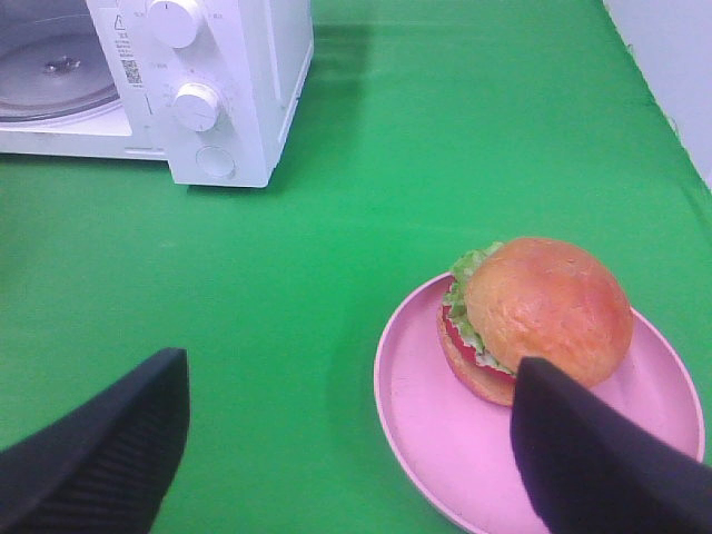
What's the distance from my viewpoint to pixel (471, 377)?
36.9 cm
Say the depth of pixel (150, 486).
9.8 cm
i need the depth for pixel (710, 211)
51.2 cm
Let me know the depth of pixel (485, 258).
38.1 cm
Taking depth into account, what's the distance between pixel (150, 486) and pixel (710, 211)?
55.2 cm
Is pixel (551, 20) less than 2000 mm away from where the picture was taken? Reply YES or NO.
YES
